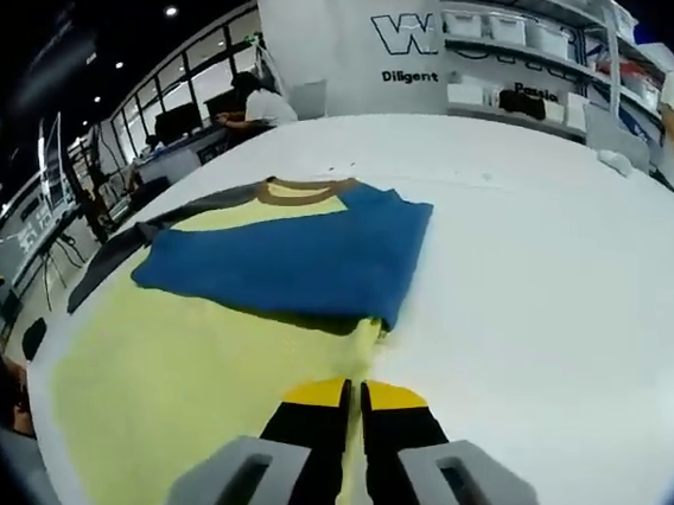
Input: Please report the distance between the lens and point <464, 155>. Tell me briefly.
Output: Point <464, 155> has a depth from the camera of 37 centimeters.
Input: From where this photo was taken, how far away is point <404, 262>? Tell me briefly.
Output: Relative to the camera, point <404, 262> sits at a depth of 19 centimeters.
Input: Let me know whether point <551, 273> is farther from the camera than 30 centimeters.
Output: No
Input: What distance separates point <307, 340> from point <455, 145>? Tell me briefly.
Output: The actual distance between point <307, 340> and point <455, 145> is close to 45 centimeters.
